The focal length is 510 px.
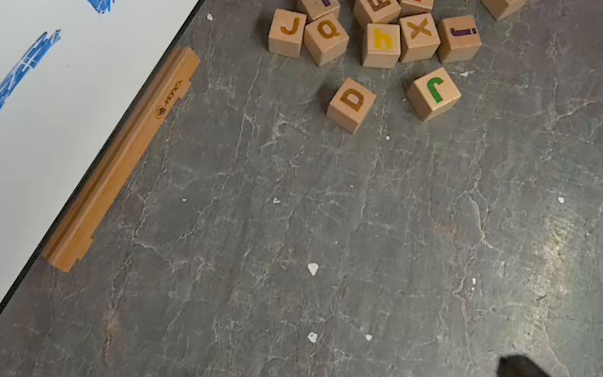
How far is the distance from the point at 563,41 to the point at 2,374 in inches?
21.99

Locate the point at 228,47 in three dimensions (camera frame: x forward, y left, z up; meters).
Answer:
(0.480, 0.071, 0.128)

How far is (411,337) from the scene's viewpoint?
441mm

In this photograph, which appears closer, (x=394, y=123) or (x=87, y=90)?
(x=87, y=90)

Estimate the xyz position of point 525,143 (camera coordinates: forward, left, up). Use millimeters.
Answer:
(481, -194, 41)

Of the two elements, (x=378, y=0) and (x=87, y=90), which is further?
(x=378, y=0)

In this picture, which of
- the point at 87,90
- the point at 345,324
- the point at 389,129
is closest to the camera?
the point at 87,90

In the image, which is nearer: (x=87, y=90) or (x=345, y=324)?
(x=87, y=90)

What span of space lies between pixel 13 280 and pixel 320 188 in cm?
25.1

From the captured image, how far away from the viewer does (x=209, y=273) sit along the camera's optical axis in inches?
17.29

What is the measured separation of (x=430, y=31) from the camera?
0.464 meters

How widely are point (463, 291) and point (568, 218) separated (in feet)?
0.356

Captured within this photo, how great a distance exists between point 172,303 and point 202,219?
67 millimetres

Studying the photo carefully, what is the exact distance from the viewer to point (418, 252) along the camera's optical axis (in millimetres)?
455

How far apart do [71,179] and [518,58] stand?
1.342ft

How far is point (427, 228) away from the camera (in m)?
0.460

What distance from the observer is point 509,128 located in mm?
482

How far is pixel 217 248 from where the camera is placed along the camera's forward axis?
443mm

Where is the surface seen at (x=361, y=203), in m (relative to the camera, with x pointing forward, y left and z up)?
(0.459, -0.048, -0.008)

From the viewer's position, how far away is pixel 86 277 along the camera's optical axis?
1.413 feet

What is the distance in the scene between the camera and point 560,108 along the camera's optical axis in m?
0.490

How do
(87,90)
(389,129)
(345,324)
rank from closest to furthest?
(87,90), (345,324), (389,129)

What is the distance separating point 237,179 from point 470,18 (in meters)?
0.251
